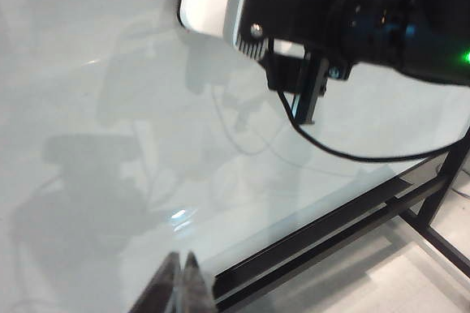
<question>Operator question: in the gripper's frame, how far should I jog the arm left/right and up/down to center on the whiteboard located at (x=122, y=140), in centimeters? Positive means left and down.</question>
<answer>(8.7, 11.5)</answer>
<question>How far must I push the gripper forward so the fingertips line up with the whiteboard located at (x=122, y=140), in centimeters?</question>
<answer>24.2</answer>
